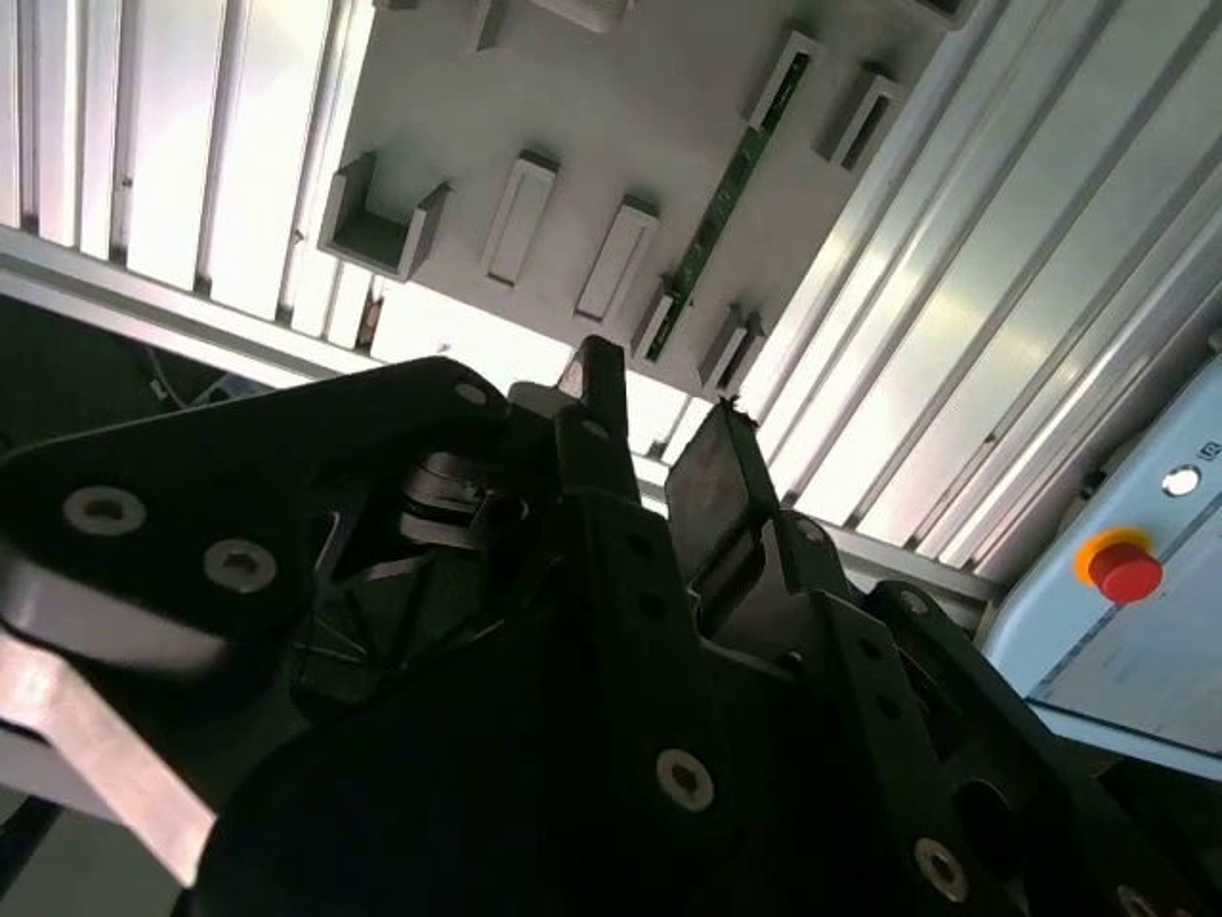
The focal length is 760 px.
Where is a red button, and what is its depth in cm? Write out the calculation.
Pixel: (1127, 574)
Edge pixels: (1102, 549), (1148, 595)
Size in pixels = sqrt((1148 - 1102)^2 + (595 - 549)^2) = 65 px
Real size: about 3.0 cm
Depth = focal length * real size / size in pixels = 760 * 3.0 / 65 = 35.1 cm
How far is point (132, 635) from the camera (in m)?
0.062
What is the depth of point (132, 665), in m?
0.064
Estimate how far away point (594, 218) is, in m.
0.332
